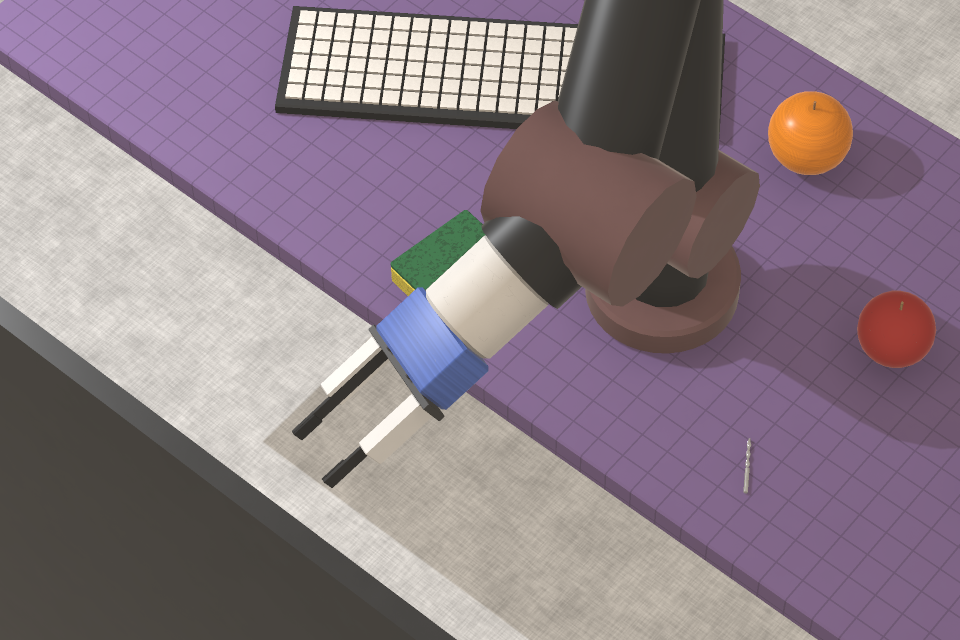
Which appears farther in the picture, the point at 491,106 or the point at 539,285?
the point at 491,106

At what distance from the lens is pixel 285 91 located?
99.01 inches

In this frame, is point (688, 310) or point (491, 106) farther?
point (491, 106)

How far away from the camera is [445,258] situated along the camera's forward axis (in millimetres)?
2380

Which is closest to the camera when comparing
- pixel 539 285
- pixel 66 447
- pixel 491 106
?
pixel 539 285

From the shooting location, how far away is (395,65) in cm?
252.7

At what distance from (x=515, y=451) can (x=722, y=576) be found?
304 millimetres

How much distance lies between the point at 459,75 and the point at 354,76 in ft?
0.338

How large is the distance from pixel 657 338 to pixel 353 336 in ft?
3.303

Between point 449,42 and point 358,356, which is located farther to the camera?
point 449,42

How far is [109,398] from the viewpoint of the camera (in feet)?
6.829

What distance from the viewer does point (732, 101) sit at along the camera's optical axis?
251.7 cm

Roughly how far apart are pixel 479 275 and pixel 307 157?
2.109 feet

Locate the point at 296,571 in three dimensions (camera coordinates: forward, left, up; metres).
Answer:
(2.036, 0.146, -0.200)

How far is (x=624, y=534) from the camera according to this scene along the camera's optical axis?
3114mm

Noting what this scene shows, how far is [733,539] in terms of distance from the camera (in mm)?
2243

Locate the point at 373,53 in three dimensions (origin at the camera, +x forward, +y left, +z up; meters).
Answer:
(2.536, 0.105, 0.263)

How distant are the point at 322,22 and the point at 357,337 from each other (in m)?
0.789

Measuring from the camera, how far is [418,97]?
2504 millimetres

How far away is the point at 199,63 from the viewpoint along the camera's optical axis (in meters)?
2.555

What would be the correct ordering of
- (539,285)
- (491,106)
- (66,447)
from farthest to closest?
1. (491,106)
2. (66,447)
3. (539,285)

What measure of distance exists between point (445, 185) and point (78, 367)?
1.638ft

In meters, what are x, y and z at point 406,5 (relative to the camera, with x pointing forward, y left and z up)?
(2.593, 0.074, 0.318)
